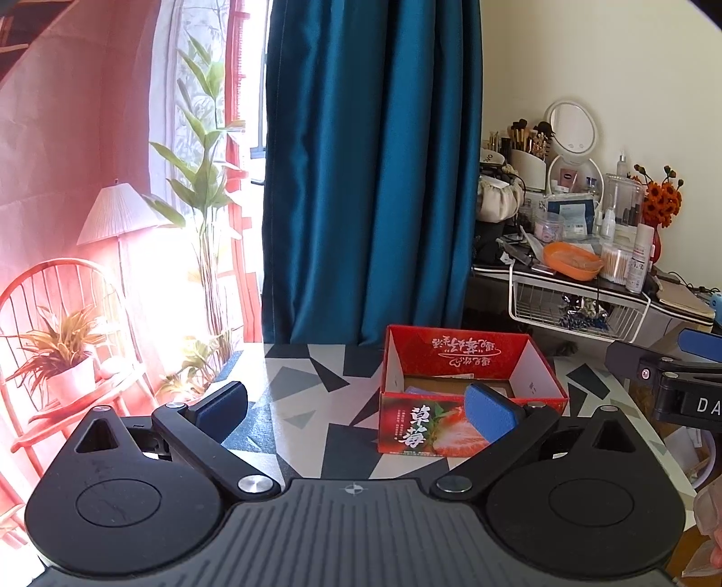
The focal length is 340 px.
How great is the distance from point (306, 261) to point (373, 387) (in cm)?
29.9

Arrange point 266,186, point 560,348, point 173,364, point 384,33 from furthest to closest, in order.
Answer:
point 560,348 > point 173,364 > point 266,186 > point 384,33

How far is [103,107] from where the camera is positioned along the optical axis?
49.9cm

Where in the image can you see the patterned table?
(307, 398)

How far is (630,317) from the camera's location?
1.969 ft

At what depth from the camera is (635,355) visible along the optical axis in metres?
0.135

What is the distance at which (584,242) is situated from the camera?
29.26 inches

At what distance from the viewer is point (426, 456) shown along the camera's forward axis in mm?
509

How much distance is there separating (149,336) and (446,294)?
30.14 inches

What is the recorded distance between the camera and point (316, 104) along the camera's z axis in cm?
51.0

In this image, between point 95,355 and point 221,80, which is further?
point 221,80

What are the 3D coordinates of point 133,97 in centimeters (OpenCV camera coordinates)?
(-52.7, -49.4, 56.0)

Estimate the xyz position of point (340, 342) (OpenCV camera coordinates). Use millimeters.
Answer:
(-36, 91, 827)

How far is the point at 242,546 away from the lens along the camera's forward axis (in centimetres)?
4.2

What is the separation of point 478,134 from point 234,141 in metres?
0.714

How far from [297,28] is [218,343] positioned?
924 millimetres

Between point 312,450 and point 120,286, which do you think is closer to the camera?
point 312,450

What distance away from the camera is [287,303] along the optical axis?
0.791 meters
